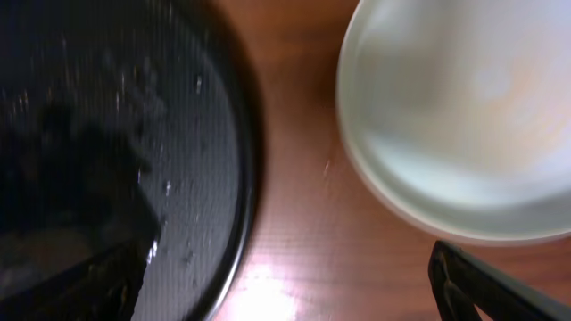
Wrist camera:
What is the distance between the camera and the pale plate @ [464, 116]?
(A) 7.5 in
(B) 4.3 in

A

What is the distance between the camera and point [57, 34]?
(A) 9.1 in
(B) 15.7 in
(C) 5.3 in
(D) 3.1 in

A

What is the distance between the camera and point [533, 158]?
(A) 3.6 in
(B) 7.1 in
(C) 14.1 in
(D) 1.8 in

B

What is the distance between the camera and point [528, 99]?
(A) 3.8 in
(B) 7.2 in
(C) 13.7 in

B

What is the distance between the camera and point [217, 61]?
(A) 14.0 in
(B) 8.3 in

B

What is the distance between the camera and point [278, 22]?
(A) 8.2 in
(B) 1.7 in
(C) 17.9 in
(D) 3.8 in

A

